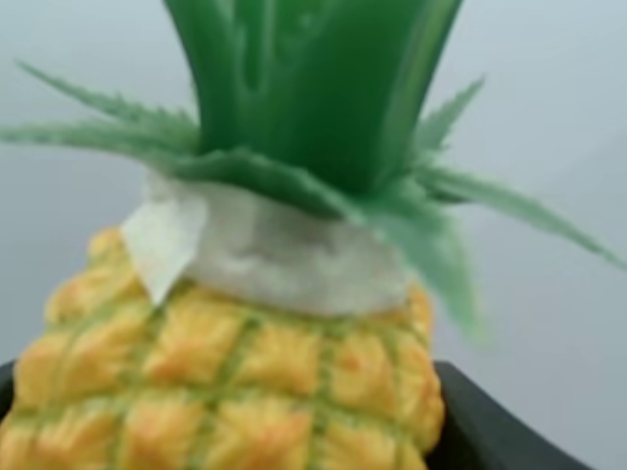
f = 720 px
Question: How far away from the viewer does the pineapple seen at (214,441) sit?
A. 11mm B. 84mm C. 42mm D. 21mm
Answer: B.

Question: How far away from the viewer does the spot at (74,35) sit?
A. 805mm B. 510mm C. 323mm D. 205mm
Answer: C.

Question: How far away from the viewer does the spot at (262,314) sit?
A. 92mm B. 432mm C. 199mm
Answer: A.

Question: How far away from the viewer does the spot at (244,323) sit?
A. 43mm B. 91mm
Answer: B.

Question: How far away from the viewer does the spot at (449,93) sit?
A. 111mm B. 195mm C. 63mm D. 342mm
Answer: D.

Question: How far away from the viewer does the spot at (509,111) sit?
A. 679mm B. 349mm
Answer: B.

